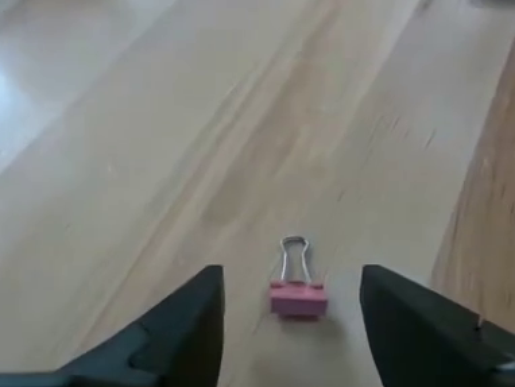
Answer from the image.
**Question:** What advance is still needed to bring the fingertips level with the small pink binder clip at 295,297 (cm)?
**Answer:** 0.9

